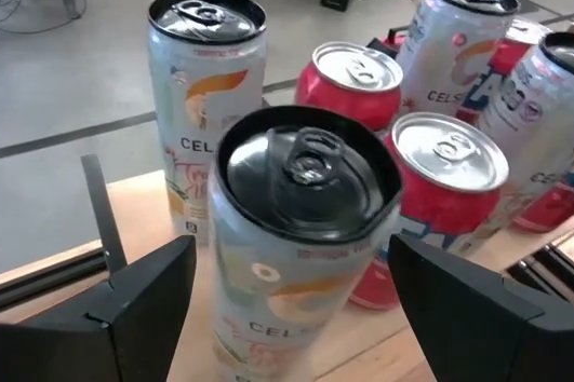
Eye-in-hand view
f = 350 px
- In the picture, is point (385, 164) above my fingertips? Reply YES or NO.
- YES
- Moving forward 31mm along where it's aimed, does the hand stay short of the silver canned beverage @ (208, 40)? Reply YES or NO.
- YES
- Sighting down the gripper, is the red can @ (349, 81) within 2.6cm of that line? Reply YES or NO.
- NO
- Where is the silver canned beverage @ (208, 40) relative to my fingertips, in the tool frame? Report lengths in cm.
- left 3.3cm, then up 6.5cm, then forward 5.9cm
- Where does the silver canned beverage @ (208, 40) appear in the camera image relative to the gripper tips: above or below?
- above
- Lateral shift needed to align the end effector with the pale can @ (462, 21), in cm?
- right 10.7cm
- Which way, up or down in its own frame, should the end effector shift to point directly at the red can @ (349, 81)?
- up
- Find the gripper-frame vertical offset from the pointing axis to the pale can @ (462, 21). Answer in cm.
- up 8.0cm
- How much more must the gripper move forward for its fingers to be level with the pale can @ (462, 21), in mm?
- approx. 132mm
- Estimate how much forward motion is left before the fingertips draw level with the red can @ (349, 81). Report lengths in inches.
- approx. 4.4in
